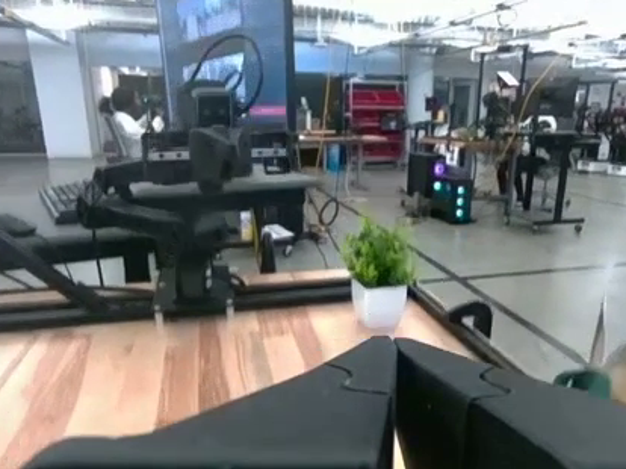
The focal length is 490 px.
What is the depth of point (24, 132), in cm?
451.2
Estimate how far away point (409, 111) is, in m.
5.253
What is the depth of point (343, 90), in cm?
509.8
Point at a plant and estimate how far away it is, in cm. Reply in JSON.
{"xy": [378, 254], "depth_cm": 69.0}
